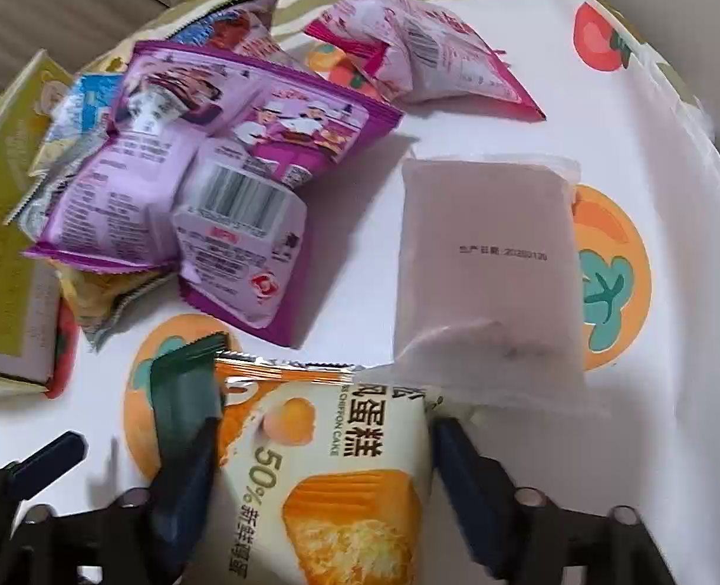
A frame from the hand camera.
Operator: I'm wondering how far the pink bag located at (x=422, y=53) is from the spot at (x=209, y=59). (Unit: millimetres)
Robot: 92 millimetres
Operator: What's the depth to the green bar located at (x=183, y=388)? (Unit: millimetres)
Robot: 153 millimetres
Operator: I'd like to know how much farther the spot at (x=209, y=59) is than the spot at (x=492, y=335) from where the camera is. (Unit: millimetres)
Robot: 26 millimetres
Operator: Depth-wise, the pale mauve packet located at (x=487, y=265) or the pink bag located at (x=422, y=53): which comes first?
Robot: The pale mauve packet
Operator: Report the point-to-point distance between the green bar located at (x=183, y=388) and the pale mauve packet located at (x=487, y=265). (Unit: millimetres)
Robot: 142 millimetres
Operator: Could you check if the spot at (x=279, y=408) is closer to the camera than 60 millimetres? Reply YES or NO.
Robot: NO
